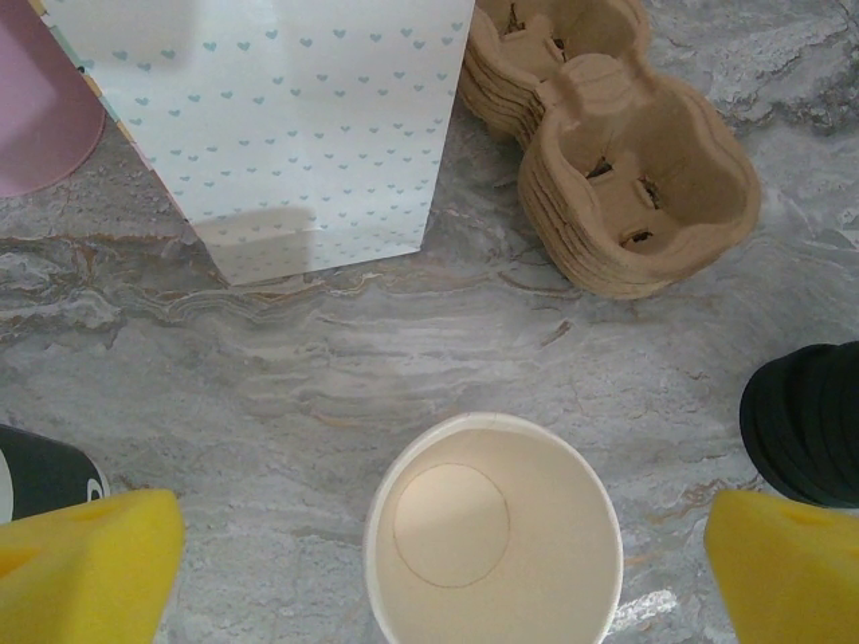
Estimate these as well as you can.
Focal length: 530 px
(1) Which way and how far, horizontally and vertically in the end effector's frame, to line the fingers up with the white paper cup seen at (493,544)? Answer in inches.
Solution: In the tool frame, pointing the fingers straight at the white paper cup seen at (493,544) calls for a shift of 1.1 in right and 6.0 in down.
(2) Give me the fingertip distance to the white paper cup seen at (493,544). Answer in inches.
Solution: The fingertips are 7.9 in from the white paper cup seen at (493,544).
